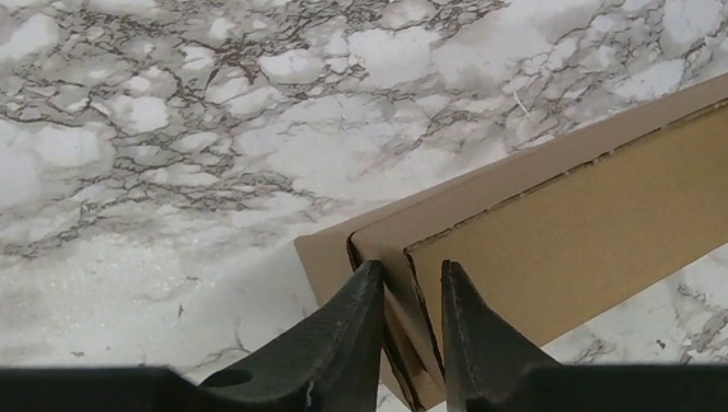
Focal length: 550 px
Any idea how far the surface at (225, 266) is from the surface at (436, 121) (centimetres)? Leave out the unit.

16.6

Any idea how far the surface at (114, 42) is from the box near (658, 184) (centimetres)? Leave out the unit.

30.7

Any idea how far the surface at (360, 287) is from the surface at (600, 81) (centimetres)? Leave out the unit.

35.6

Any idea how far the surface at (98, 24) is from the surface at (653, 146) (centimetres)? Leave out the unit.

31.1

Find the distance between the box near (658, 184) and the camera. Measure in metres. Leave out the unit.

0.197

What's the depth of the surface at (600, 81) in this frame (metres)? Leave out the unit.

0.405

